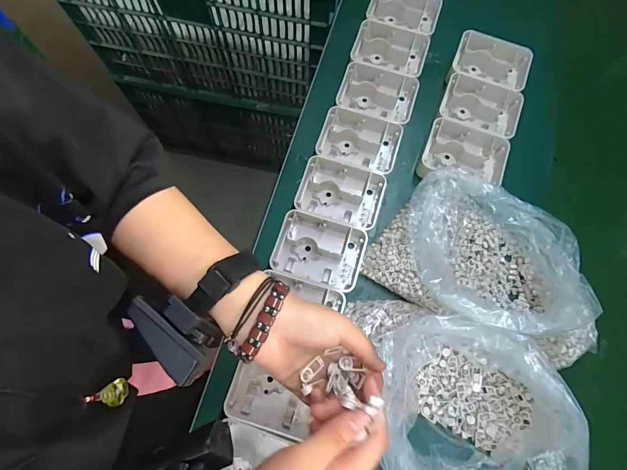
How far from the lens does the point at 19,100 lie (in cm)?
19.1

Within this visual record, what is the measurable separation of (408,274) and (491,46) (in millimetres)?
439

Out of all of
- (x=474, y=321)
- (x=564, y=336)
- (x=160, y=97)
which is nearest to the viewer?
(x=474, y=321)

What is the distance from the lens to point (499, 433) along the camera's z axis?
1.483 ft

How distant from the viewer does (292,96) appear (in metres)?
0.95

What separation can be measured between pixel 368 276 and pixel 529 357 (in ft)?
0.72

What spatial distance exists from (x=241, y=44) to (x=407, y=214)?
1.950ft

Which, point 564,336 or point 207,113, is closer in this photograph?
point 564,336

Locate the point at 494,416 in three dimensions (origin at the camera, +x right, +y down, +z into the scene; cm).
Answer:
(24.0, 24.1, 46.1)

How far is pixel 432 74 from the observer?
65.2 centimetres

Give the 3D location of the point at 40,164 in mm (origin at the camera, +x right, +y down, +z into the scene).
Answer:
(-159, -41, 203)

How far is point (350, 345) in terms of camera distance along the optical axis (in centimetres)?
27.5

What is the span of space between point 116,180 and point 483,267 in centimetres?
48.4

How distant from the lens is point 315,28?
0.72 metres

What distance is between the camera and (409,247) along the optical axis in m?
0.50

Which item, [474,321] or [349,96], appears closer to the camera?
[474,321]

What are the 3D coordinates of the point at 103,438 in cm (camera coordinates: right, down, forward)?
(-14.6, 14.1, 24.1)

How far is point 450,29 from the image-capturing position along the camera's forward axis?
82.6 cm

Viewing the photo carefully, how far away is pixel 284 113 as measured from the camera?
99.2 cm

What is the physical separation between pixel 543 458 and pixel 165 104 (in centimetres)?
120.2

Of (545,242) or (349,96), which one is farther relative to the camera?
(349,96)

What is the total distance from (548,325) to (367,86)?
45.0 cm

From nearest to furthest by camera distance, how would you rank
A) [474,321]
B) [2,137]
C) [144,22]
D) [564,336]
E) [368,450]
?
[2,137] < [368,450] < [474,321] < [564,336] < [144,22]
